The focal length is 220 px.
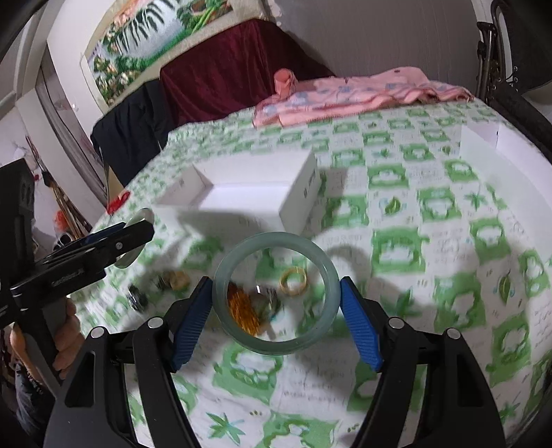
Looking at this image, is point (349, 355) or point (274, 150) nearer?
point (349, 355)

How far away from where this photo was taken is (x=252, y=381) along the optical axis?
113 mm

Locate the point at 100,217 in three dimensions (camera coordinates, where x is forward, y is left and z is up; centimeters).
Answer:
(204.7, 223.0, 9.6)

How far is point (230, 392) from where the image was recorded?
0.360 ft

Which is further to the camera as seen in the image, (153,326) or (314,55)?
(314,55)

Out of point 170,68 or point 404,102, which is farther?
point 170,68

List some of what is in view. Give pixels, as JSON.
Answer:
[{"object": "gold ring", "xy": [294, 282]}, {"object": "grey-green bangle", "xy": [277, 347]}, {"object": "silver ring", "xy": [271, 297]}, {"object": "white lid", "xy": [487, 137]}]

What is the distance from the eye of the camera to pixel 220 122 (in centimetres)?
58.0

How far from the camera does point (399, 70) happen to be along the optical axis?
1.576 ft

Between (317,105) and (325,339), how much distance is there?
0.405m

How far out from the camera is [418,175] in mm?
191

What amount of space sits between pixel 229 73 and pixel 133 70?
0.693 meters

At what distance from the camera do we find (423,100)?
1.019 ft

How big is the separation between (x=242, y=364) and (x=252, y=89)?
25.10 inches

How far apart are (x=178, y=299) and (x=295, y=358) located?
126 millimetres

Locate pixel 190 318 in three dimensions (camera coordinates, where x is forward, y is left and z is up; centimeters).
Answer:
(7.7, 3.5, -3.9)

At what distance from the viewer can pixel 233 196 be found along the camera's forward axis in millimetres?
270

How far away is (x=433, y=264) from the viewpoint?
12.5 centimetres
